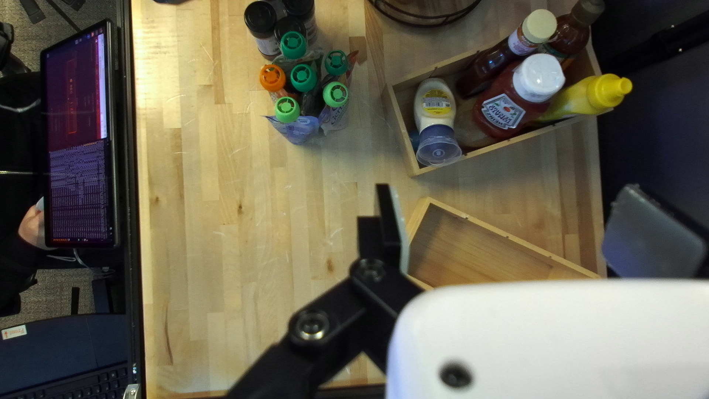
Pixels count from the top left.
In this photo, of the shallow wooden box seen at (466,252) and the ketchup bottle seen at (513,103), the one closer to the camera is the ketchup bottle.
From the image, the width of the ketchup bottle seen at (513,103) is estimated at 7.2 centimeters.
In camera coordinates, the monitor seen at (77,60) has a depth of 65.0 centimeters.
